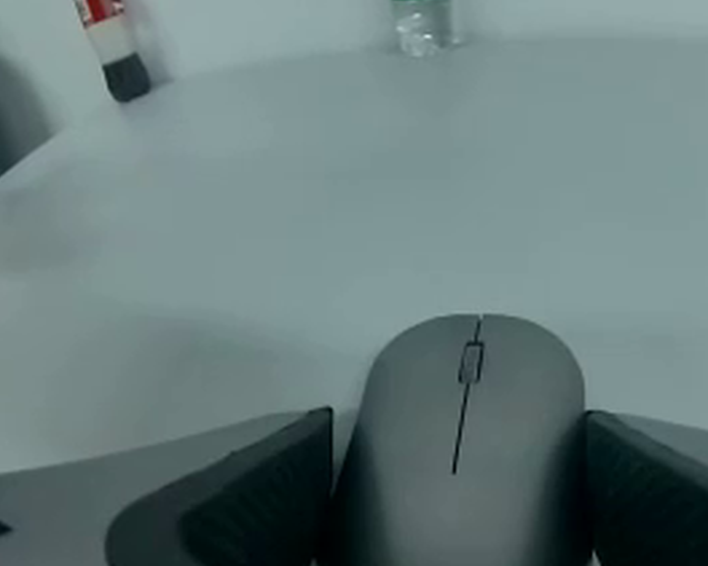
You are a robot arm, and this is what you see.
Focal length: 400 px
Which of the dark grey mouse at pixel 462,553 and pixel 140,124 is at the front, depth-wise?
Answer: Should be the dark grey mouse at pixel 462,553.
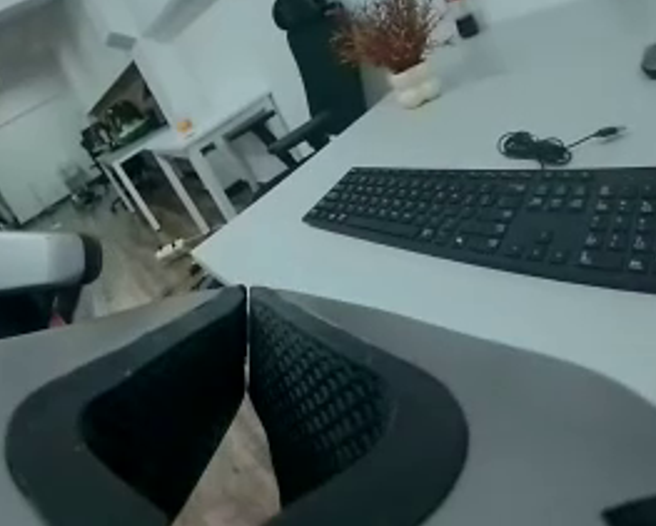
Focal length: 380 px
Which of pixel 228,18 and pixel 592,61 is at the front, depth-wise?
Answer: Should be pixel 592,61.
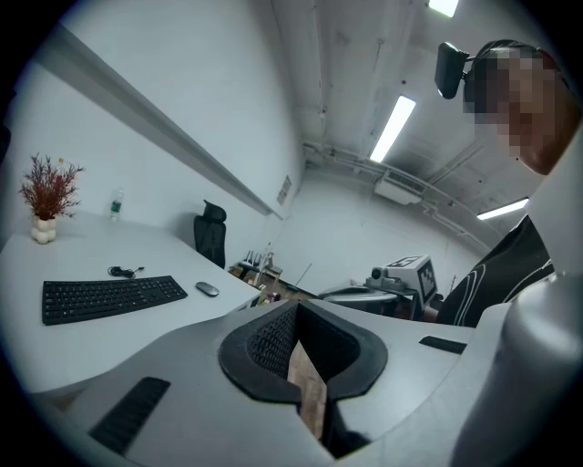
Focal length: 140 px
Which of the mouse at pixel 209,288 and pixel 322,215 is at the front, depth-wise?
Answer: Should be the mouse at pixel 209,288.
